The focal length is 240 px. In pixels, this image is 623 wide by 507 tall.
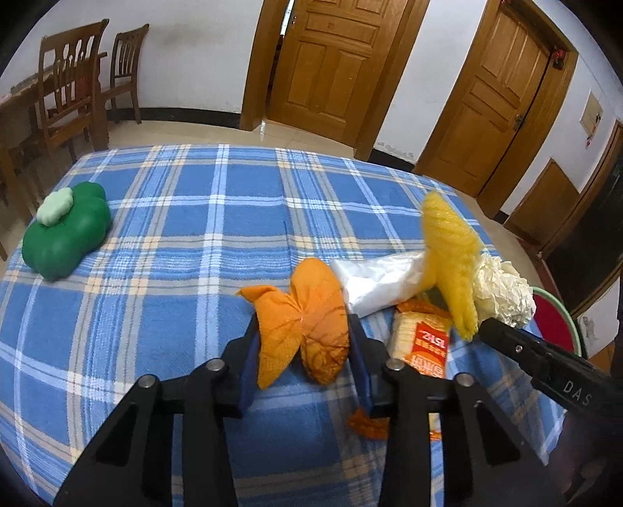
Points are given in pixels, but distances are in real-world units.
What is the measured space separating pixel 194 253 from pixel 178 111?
2010mm

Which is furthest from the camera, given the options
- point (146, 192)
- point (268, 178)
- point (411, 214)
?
point (411, 214)

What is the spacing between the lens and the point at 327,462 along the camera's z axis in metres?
0.087

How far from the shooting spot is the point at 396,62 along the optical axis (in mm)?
1060

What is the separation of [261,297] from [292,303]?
16 mm

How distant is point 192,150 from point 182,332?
213 millimetres

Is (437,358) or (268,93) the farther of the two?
(268,93)

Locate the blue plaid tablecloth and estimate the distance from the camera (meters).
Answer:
(175,234), 0.155 meters

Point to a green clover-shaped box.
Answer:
[64, 234]

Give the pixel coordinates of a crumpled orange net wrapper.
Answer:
[304, 332]

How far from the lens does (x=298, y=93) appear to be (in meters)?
1.579

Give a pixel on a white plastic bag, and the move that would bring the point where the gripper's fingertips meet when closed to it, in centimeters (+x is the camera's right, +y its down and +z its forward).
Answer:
(378, 285), offset (4.1, -1.9, 0.4)

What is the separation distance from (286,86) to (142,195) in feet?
6.238

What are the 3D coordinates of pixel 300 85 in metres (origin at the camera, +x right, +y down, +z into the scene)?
(-0.060, -1.349, 1.525)

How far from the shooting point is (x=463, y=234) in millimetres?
121

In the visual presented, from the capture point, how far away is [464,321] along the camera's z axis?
12.3 centimetres

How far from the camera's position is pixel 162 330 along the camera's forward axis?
0.111 m

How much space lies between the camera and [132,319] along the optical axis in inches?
4.27

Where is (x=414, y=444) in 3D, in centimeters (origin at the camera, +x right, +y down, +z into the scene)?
(2.7, 4.7, 4.2)

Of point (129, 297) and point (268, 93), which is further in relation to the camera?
point (268, 93)

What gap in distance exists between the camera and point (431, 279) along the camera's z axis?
138 mm
